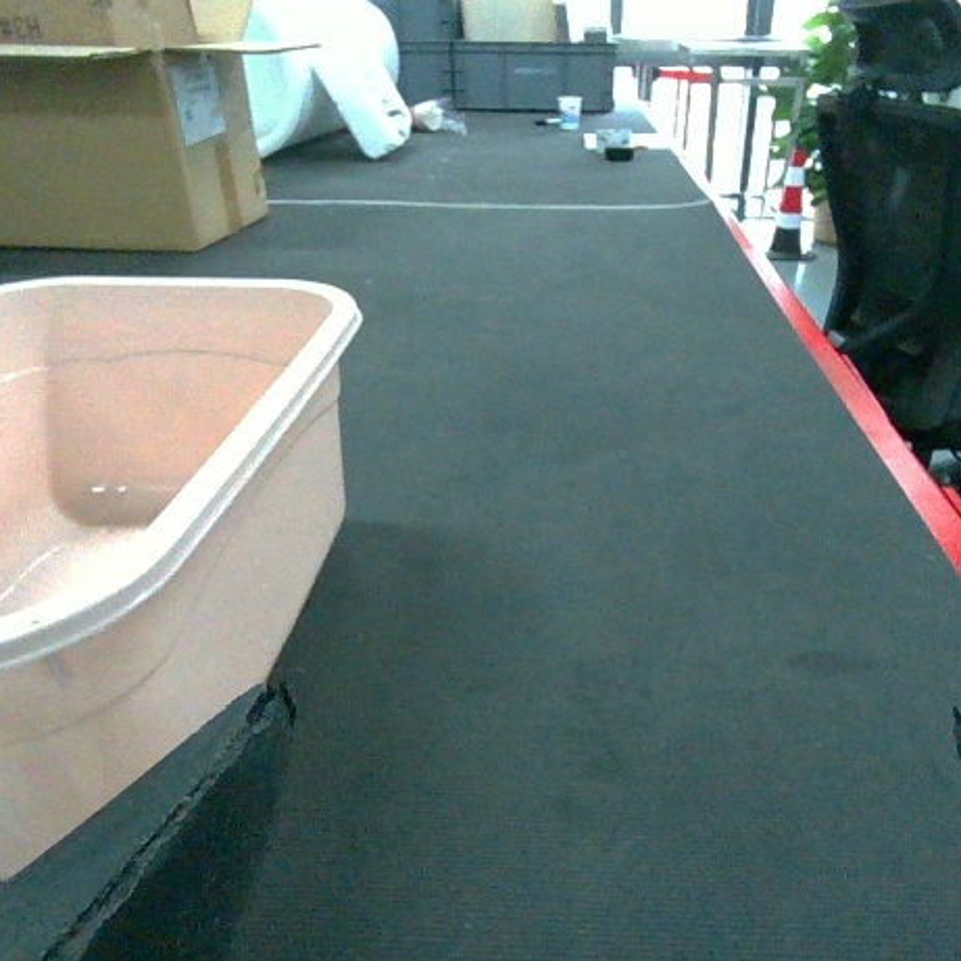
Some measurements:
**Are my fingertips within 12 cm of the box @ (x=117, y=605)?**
No.

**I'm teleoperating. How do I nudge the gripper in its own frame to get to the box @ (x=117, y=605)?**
Left by 13.3 cm, down by 7.0 cm, forward by 11.5 cm.

